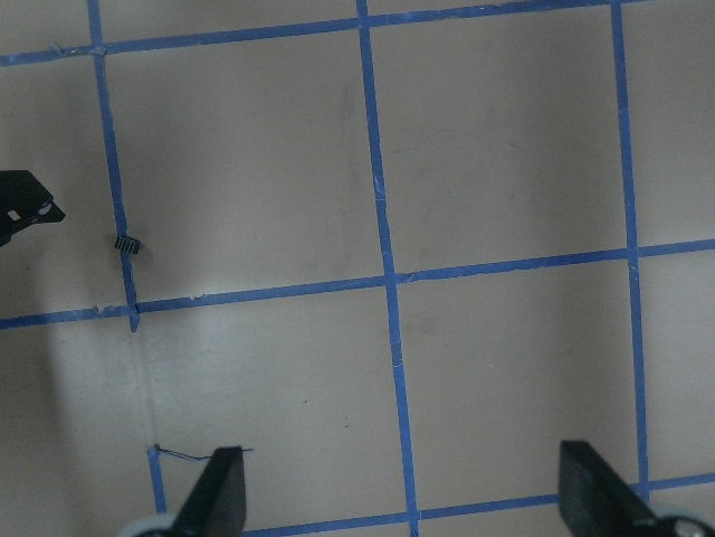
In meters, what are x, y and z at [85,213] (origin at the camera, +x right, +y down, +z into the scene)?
(-0.257, -0.052, 0.486)

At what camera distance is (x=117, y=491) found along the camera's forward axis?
51.1 centimetres

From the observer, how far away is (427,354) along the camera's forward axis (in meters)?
0.509

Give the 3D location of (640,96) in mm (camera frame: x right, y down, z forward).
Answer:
(268, -164, 494)

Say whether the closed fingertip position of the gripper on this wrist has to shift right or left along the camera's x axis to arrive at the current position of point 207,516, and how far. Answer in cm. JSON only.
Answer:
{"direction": "left", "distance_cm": 4.4}

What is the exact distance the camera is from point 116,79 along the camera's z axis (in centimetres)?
47.7

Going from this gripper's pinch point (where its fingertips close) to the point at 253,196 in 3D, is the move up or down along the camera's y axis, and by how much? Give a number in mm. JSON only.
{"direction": "up", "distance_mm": 126}

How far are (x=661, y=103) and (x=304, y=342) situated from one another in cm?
41.3

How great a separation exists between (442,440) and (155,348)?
0.295 meters

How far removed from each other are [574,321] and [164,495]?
0.439 m

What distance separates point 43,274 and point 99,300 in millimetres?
58

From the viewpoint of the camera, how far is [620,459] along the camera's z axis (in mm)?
525

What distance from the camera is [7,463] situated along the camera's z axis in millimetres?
505

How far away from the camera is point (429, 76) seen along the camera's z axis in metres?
0.486

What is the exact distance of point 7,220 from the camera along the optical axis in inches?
14.84

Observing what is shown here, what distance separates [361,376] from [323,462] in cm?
9.5

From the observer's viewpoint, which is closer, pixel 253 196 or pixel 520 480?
pixel 253 196

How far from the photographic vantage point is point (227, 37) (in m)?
0.477

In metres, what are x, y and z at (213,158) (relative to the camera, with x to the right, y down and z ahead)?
(-0.136, -0.103, 0.486)

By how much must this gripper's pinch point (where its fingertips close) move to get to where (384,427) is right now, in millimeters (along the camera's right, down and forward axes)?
(13, 100, 354)

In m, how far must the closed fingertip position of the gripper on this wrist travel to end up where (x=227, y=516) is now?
0.055

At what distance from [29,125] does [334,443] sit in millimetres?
415

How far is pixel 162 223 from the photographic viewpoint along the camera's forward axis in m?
0.489

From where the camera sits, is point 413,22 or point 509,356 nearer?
point 413,22
